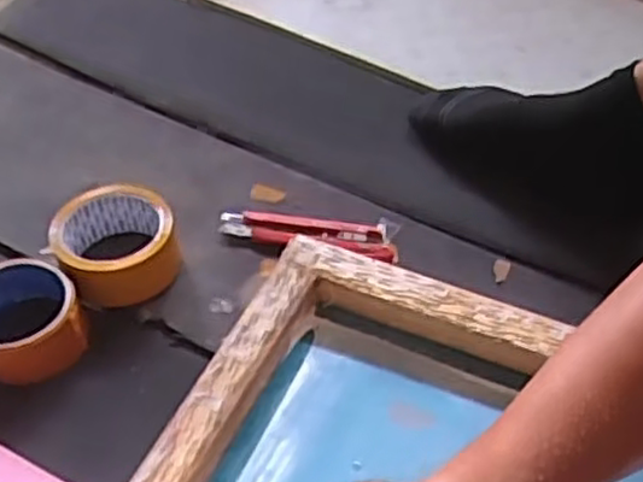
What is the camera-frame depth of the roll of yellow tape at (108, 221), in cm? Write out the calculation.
Edge pixels: (45, 249), (180, 249)
True size parallel to the image plane ≈ 11.2 cm
Apparent size = 180 - 45 = 135 px
Focal length ≈ 810 px
Depth = focal length · true size / apparent size = 810 · 11.2 / 135 = 67.2 cm
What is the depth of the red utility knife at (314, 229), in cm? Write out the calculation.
Edge pixels: (218, 220), (396, 247)
True size parallel to the image plane ≈ 15.8 cm
Apparent size = √((396 - 218)² + (247 - 220)²) = 180 px
Depth = focal length · true size / apparent size = 810 · 15.8 / 180 = 71.1 cm
